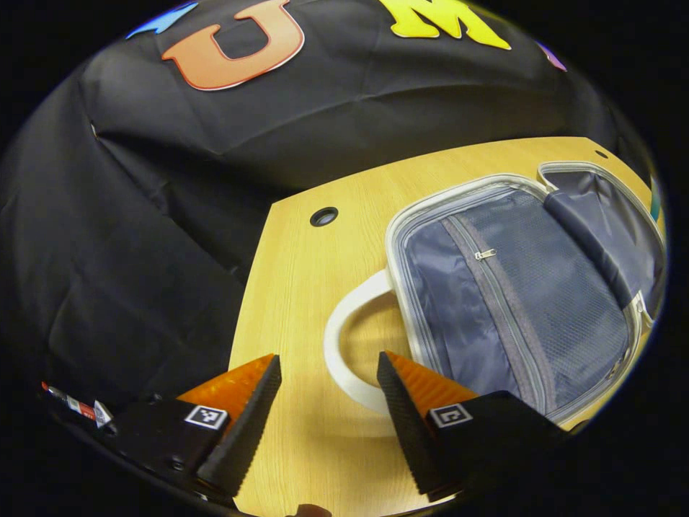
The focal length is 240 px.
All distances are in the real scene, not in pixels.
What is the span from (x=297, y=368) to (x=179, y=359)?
0.400 metres

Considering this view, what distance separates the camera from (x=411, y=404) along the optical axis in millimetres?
76

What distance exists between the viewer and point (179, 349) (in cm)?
38.1

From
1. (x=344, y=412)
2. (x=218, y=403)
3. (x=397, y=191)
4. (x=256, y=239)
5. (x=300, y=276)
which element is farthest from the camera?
(x=256, y=239)

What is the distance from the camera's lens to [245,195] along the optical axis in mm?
442

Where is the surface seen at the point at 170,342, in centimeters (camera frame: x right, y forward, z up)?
(-38.2, 36.4, -21.0)

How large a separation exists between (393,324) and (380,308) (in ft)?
0.084

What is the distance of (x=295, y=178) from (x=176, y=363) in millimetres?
545

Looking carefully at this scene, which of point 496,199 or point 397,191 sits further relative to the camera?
point 397,191

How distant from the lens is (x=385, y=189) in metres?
0.379

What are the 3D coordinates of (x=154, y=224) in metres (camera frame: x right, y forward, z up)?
(-0.392, 0.348, 0.082)

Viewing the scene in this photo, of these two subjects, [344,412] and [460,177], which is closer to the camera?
[344,412]

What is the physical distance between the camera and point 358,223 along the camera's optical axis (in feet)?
1.114

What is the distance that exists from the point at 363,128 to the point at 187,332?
0.609 meters

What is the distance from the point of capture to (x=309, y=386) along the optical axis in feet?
0.604

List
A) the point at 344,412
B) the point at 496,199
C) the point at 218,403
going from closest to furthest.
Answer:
the point at 218,403 → the point at 344,412 → the point at 496,199

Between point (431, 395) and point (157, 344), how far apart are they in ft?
1.731

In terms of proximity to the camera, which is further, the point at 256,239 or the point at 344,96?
the point at 256,239

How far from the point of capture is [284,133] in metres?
0.350

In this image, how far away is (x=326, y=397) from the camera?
6.75 inches

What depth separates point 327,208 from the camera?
398 millimetres

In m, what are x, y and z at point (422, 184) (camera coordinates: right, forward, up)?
(0.135, 0.358, 0.143)

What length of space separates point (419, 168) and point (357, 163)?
125 millimetres
